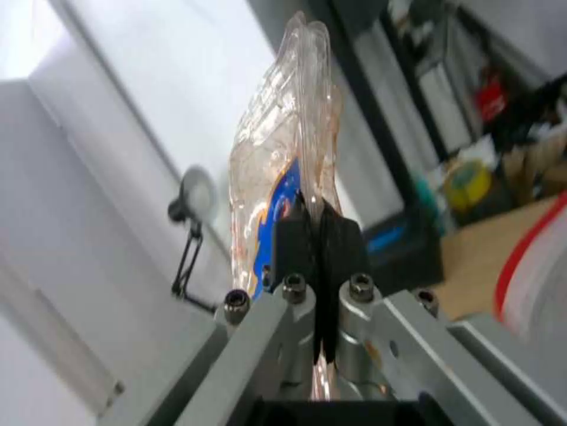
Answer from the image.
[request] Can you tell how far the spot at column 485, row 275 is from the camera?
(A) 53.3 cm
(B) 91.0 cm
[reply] A
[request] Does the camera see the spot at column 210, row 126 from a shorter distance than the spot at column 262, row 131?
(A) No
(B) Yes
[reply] A
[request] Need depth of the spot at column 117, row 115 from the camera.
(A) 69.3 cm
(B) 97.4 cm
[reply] B
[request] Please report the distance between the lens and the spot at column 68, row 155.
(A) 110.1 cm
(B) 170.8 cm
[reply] A
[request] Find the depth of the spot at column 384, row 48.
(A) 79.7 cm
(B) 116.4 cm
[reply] B
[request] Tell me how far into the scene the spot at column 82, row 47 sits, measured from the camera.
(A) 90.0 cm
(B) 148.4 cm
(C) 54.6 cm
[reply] A
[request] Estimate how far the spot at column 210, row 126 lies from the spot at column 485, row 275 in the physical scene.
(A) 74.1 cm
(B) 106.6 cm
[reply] A
